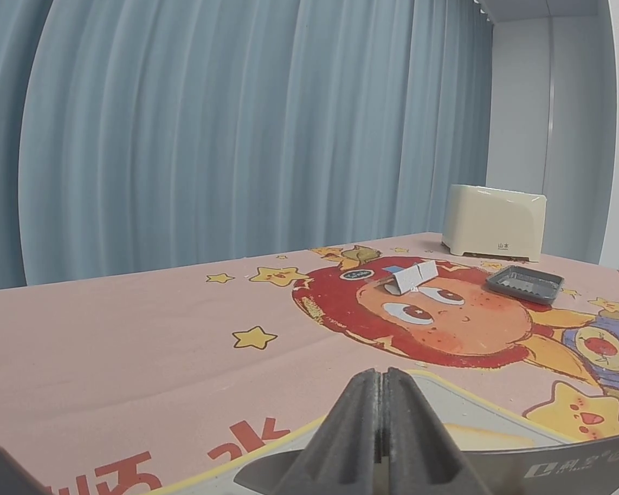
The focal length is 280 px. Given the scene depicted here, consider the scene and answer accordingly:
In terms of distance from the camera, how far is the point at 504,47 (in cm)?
201.9

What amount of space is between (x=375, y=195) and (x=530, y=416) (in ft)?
4.432

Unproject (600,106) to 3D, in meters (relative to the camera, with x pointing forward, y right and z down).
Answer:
(1.443, 2.477, -1.254)

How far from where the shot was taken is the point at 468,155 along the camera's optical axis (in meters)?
2.057

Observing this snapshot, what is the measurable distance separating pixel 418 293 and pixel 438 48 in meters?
1.950

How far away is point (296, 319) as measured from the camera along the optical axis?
0.911ft

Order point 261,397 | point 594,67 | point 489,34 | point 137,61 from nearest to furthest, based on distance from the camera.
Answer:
1. point 261,397
2. point 137,61
3. point 594,67
4. point 489,34

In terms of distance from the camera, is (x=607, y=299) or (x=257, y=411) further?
(x=607, y=299)

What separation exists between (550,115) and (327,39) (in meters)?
2.329

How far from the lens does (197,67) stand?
0.772 metres

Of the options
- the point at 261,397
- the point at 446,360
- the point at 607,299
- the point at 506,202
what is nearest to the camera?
the point at 261,397

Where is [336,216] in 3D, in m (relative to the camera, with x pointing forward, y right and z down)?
(1.278, 0.120, -0.142)

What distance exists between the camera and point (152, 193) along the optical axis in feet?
2.665

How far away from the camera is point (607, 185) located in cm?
142.5

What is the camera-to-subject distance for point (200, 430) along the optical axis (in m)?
0.140

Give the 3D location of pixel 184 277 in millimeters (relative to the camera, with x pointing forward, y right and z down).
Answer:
(372, -167, 40)

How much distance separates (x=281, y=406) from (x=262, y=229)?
915 millimetres

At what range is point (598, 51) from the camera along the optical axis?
131.8 cm

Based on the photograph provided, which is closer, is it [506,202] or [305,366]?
[305,366]

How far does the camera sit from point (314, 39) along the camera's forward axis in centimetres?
97.5

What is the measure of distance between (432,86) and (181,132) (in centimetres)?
154.3

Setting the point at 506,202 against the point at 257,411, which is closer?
the point at 257,411

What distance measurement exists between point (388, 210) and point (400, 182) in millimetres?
182
